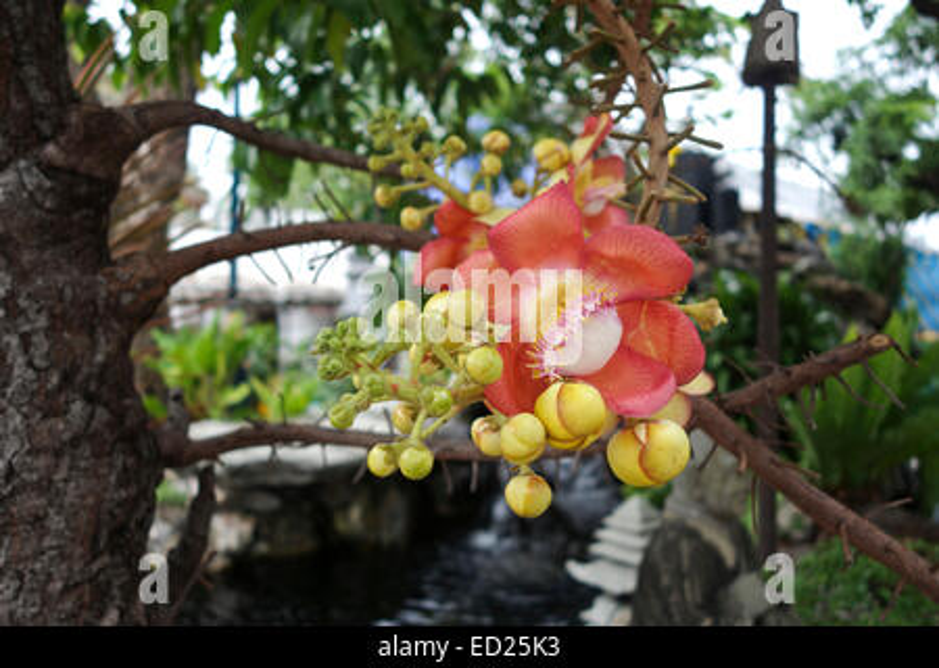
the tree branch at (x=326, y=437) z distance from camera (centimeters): 65
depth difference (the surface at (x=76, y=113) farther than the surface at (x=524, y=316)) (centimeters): 20
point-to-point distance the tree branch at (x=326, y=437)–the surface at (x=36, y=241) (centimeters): 24
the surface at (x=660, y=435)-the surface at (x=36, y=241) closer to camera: surface at (x=660, y=435)
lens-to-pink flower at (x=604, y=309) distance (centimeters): 45
